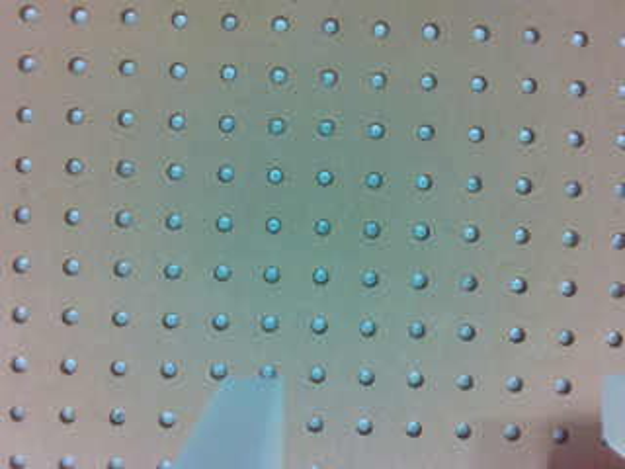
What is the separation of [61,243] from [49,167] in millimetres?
39

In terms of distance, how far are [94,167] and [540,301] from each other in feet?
0.78

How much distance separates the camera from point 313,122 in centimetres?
30.6

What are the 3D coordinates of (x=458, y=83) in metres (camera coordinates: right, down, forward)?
(0.073, -0.076, 0.306)

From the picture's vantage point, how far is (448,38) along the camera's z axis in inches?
12.01

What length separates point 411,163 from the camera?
30.7 cm

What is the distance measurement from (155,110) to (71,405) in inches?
6.16

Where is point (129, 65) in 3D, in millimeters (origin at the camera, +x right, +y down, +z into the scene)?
(-93, -85, 304)

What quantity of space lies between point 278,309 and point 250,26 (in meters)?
0.14

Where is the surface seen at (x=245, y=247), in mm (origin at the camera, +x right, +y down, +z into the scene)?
(-35, 7, 308)

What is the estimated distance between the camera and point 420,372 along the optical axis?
1.017 feet

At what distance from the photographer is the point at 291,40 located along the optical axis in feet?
1.00

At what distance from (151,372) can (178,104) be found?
13.8 cm

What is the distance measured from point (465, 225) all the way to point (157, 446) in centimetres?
19.5

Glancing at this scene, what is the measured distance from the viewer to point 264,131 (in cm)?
30.6

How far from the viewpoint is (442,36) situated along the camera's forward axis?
12.01 inches

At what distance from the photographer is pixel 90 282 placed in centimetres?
30.7

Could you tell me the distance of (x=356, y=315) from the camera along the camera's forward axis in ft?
1.01
